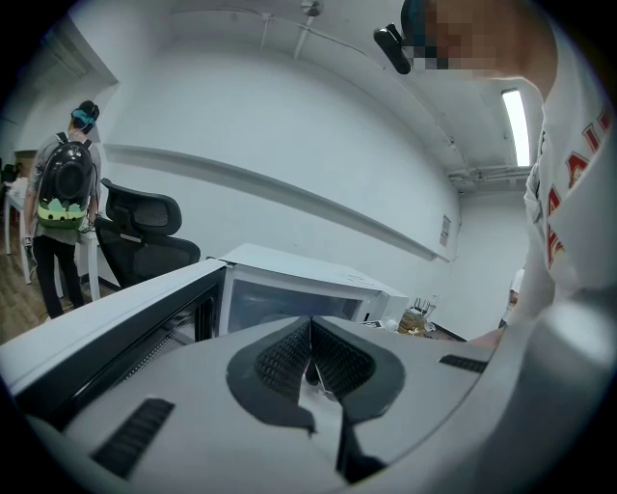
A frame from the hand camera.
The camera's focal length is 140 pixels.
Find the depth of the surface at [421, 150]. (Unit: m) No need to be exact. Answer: 1.66 m
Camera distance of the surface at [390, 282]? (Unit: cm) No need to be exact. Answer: 188 cm
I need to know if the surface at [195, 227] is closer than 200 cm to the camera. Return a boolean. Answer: True
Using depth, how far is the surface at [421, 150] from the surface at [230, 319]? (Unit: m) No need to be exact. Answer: 2.86 m
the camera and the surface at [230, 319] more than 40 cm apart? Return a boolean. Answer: False
